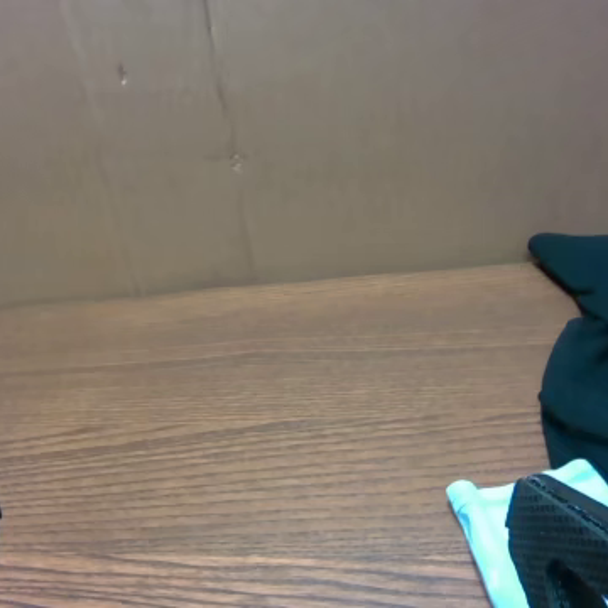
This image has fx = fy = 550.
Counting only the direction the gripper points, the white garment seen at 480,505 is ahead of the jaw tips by 158 millimetres.
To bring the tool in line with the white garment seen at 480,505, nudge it right.
